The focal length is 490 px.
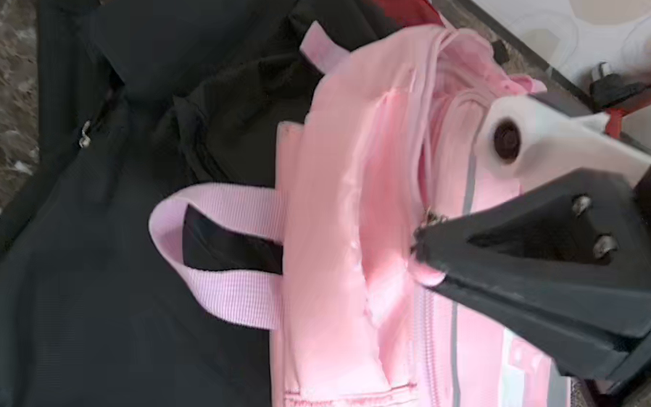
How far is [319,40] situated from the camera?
39.5 cm

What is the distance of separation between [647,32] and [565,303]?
0.626m

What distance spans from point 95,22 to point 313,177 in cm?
18.7

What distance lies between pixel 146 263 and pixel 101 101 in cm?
9.9

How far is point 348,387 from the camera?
0.664 ft

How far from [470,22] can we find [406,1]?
0.163m

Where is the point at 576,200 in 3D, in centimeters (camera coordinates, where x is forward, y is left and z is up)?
(19.5, -9.7, 0.0)

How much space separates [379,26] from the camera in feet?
1.453

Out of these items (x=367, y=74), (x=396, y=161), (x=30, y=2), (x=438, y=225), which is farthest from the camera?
(x=30, y=2)

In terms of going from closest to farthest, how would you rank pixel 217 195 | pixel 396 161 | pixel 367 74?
1. pixel 396 161
2. pixel 367 74
3. pixel 217 195

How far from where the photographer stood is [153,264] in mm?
313

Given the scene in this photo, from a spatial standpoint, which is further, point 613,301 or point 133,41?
point 133,41

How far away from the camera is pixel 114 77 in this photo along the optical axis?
0.328 m

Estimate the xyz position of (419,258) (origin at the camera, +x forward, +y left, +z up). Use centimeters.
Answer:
(18.0, -3.4, -2.0)

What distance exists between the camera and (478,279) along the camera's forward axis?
0.569 ft

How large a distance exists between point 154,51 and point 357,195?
197 mm

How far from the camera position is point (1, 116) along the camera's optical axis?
339mm

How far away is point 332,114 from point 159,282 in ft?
0.526

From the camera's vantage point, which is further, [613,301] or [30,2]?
[30,2]

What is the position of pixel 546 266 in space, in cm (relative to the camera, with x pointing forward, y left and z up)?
(17.0, -7.7, -2.1)

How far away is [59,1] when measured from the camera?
371 mm

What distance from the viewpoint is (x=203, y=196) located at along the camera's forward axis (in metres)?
0.260
